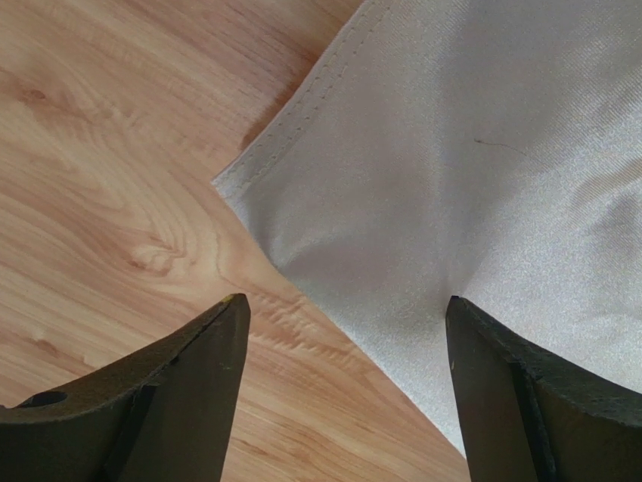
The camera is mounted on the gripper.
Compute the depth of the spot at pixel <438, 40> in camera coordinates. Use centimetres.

12.0 cm

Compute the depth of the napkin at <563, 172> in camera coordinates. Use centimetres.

13.2 cm

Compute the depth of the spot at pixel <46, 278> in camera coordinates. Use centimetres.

20.0 cm

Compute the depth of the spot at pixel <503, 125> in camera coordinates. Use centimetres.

12.8 cm

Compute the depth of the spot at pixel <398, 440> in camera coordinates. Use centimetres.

21.3 cm

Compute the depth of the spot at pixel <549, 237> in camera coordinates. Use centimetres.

14.4 cm

